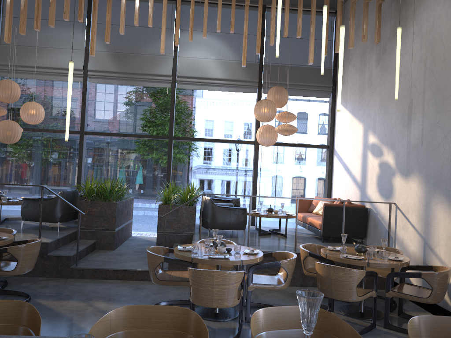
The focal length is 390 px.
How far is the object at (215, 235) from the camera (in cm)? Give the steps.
Opposite edges: (215, 228), (215, 242)
Physical size ≈ 18.1 cm
Apparent size = 242 − 228 = 14 px
Distance = focal length × physical size ÷ apparent size = 390 × 18.1 ÷ 14 = 504.2 cm
